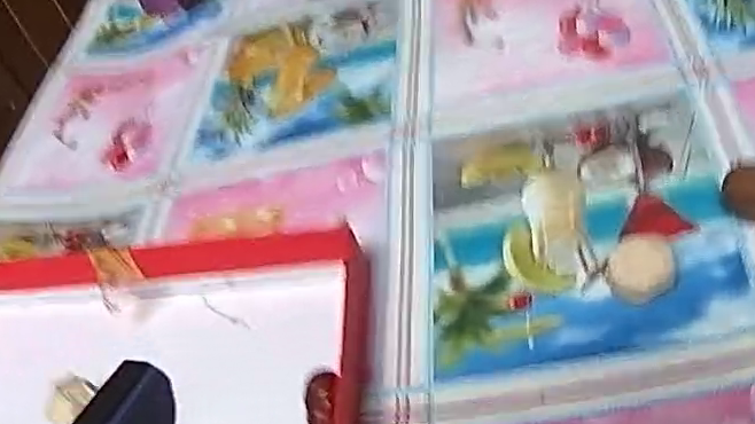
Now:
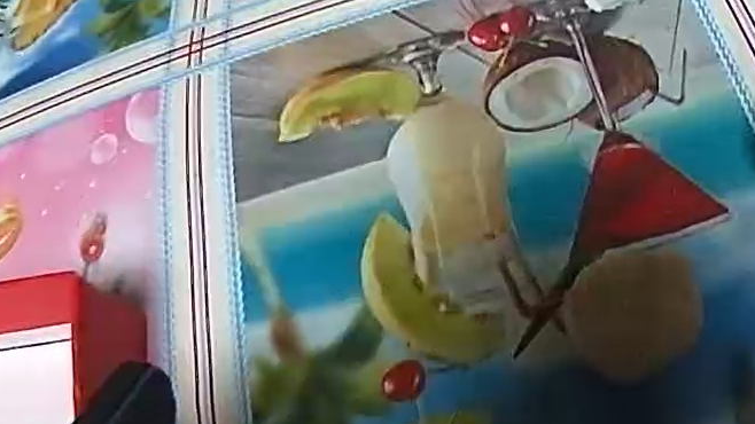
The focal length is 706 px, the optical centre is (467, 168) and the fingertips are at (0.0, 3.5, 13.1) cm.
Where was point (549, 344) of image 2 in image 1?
[599, 287]
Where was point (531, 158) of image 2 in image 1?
[599, 200]
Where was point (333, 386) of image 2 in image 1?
[481, 303]
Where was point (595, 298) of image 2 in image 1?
[624, 265]
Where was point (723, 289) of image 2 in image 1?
[692, 267]
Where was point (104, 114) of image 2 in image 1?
[347, 163]
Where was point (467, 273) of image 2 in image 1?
[559, 252]
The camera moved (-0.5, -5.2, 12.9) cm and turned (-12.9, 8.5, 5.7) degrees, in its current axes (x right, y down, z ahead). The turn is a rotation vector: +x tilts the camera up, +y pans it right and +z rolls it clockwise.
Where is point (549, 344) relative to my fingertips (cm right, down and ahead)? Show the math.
In image 1: (599, 287)
Lens distortion: small
Without the rotation = (599, 287) rotated by (12.9, -8.5, -5.7) degrees = (495, 118)
Disparity in y = 118 - 344 = -226 px
Pixels from centre = 118 - 168 = -50 px
Depth = (focal length · move down - pixels from centre · move ahead) / disparity = (706 · (-5.2) - (-50) · 12.9) / (-226) = (-3671.2 - (-645)) / (-226) = -3026.2 / (-226) = 13.4 cm
Right of the camera = (x - centre x) · depth / focal length = (549 - 467) · 13.4 / 706 = 1.6 cm
Down from the camera = (y - centre y) · depth / focal length = (344 - 168) · 13.4 / 706 = 3.3 cm
From the fingertips = (right, down, depth) - fingertips = (1.6, 3.3, 13.4) - (0.0, 3.5, 13.1) = (1.6, -0.2, 0.3) cm
Would the fingertips close on that exact spot? yes
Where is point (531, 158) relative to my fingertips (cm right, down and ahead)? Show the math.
In image 1: (599, 200)
Lens distortion: small
Without the rotation = (599, 200) rotated by (12.9, -8.5, -5.7) degrees = (488, 32)
Disparity in y = 32 - 158 = -126 px
Pixels from centre = 32 - 168 = -136 px
Depth = (focal length · move down - pixels from centre · move ahead) / disparity = (706 · (-5.2) - (-136) · 12.9) / (-126) = (-3671.2 - (-1754.4)) / (-126) = -1916.8 / (-126) = 15.2 cm
Right of the camera = (x - centre x) · depth / focal length = (531 - 467) · 15.2 / 706 = 1.4 cm
Down from the camera = (y - centre y) · depth / focal length = (158 - 168) · 15.2 / 706 = -0.2 cm
From the fingertips = (right, down, depth) - fingertips = (1.4, -0.2, 15.2) - (0.0, 3.5, 13.1) = (1.4, -3.7, 2.1) cm
Would the fingertips close on that exact spot? no
